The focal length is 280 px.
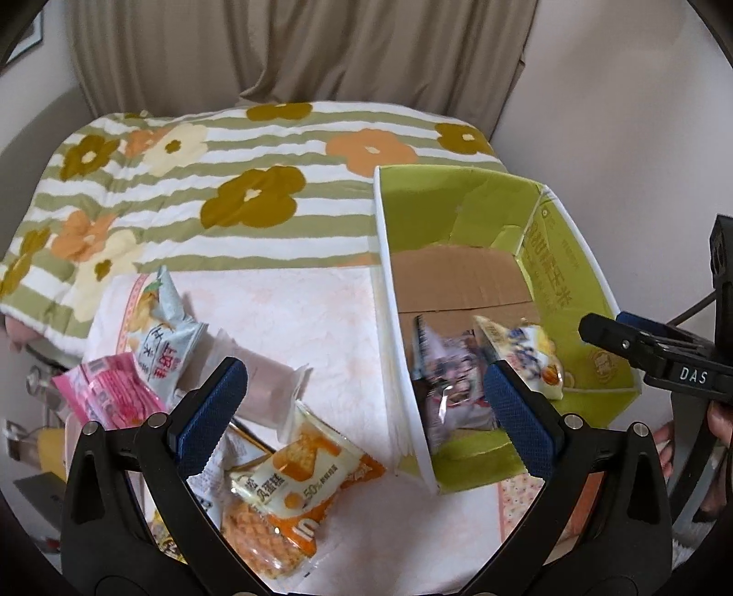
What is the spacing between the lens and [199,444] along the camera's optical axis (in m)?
0.06

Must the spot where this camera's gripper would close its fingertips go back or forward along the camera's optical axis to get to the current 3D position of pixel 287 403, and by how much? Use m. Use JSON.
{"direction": "forward", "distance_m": 0.118}

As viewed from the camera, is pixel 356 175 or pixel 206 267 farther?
pixel 356 175

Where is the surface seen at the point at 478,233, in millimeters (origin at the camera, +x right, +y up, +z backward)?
(163, 69, -385)

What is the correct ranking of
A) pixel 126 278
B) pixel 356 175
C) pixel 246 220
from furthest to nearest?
pixel 356 175 → pixel 246 220 → pixel 126 278

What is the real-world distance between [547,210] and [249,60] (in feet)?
3.86

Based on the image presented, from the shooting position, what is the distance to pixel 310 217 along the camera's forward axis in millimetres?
675

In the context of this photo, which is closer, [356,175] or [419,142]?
[356,175]

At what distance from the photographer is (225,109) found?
3.283 feet

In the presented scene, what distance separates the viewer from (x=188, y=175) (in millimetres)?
720

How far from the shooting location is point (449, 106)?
1.17 meters

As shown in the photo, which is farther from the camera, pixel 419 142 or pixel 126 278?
pixel 419 142

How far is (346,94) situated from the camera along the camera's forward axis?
1.07m

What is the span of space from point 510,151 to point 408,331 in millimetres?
1183

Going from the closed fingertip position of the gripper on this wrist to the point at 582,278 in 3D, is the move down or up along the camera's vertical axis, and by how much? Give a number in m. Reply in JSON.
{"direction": "up", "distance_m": 0.038}

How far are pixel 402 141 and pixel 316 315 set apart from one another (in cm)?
79.9

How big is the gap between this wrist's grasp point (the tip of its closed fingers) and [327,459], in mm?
138

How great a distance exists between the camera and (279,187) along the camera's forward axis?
71.8cm

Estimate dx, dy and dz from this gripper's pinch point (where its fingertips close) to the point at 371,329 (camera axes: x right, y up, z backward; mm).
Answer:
(6, -22, -198)

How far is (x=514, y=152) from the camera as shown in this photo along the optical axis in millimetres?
1058

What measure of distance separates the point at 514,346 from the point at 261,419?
24.6cm

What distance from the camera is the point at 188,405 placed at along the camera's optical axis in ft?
0.23

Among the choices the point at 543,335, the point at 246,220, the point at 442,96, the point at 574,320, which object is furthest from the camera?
the point at 442,96

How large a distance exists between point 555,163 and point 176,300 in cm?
118.5

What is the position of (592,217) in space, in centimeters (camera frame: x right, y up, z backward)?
(74.7, 20.8, -69.6)

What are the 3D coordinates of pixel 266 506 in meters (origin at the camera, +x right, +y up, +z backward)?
(-0.082, -0.185, -0.166)

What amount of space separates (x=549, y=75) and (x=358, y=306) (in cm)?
118.1
